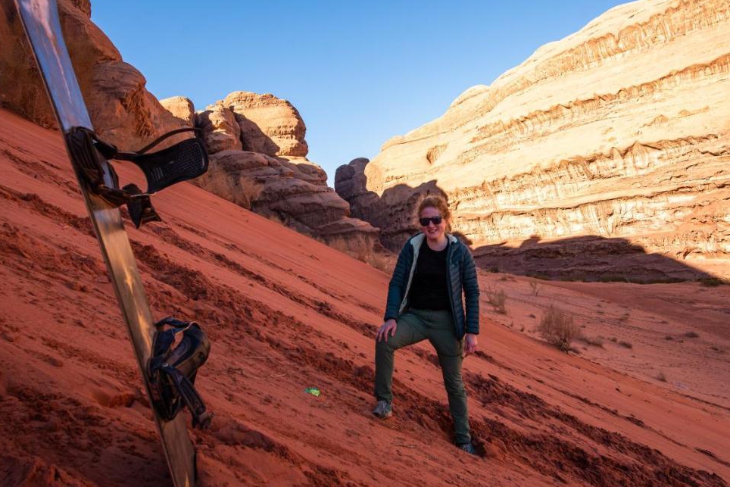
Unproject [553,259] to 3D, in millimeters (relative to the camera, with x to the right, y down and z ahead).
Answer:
(8765, 723, 26517)

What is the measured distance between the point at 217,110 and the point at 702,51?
25.6m

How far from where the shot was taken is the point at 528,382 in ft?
21.4

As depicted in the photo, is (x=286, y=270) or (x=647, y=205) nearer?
(x=286, y=270)

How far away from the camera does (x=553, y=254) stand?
87.2 ft

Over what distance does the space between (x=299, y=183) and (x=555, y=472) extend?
19757mm

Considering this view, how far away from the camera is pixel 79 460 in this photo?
1837mm

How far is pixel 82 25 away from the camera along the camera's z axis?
15903 millimetres

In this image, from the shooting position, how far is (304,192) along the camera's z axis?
22.9 metres

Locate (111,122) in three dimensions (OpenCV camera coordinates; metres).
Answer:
(-6.79, -3.26, 15.48)

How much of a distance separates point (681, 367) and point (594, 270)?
13669 mm

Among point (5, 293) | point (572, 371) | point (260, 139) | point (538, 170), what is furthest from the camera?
point (260, 139)

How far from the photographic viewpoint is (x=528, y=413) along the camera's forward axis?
4.99 metres

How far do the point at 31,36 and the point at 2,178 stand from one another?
4474 millimetres

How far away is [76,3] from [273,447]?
72.4ft

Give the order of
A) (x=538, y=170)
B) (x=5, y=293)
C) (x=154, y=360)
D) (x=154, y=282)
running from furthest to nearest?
(x=538, y=170)
(x=154, y=282)
(x=5, y=293)
(x=154, y=360)

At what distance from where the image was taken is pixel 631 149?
25.2 meters

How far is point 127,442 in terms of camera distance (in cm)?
202

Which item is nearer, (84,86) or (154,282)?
(154,282)

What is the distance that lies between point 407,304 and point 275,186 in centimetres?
1912

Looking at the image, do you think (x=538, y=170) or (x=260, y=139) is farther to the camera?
(x=260, y=139)

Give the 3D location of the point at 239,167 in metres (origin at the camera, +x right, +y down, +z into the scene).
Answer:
(-4.97, -3.06, 22.89)

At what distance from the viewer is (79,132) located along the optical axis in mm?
1583
